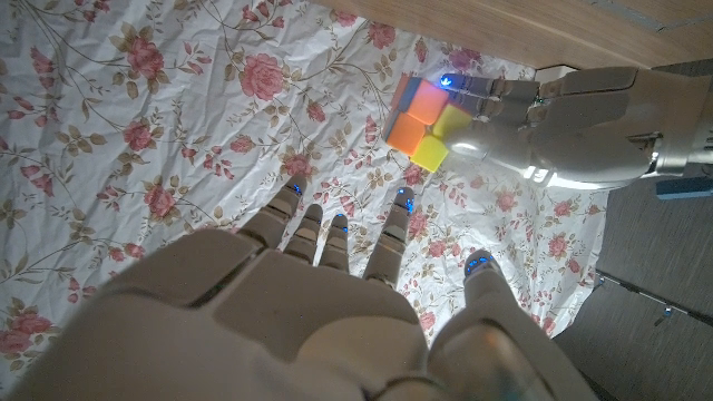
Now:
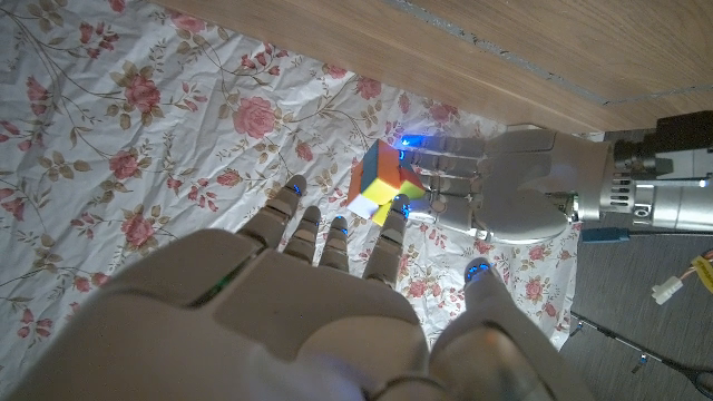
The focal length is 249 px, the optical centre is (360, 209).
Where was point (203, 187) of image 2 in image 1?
[217, 155]
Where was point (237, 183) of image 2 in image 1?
[251, 149]
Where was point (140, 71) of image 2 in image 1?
[140, 33]
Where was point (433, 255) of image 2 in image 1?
[453, 215]
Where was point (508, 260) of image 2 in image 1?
[532, 217]
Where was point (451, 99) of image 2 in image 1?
[473, 42]
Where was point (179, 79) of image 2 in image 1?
[180, 39]
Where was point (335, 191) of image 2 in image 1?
[350, 152]
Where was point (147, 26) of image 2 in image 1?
out of view
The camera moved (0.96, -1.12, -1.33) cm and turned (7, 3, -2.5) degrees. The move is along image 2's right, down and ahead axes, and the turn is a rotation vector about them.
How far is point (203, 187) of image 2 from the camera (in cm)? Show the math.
Match in image 1: (217, 155)
Lens distortion: small
Without the rotation = (217, 155) rotated by (-7, -3, 2.5) degrees = (204, 178)
Disparity in y = 178 - 187 = -9 px, too small to triangulate
Depth by eye ~ 51.1 cm
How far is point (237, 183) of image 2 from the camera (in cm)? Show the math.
Match in image 1: (251, 149)
Lens distortion: small
Without the rotation = (251, 149) rotated by (-7, -3, 2.5) degrees = (240, 174)
Disparity in y = 174 - 183 = -9 px, too small to triangulate
Depth by eye ~ 53.4 cm
